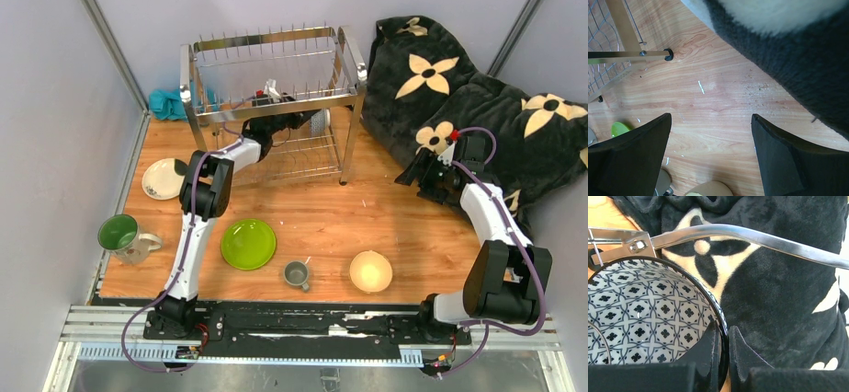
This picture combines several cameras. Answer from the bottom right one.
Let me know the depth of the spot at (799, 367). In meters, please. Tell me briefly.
In this image, the depth of the spot at (799, 367) is roughly 0.359 meters.
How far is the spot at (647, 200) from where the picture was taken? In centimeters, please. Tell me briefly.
In camera coordinates, the spot at (647, 200) has a depth of 30.1 centimeters.
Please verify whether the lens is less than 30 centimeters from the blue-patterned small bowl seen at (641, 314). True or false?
true
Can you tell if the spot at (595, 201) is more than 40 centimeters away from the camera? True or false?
false
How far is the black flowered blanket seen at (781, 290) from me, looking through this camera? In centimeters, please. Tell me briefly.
The z-distance from the camera to the black flowered blanket seen at (781, 290) is 28.3 centimeters.
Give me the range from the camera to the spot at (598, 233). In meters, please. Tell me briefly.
The estimated depth of the spot at (598, 233) from the camera is 0.165 meters.
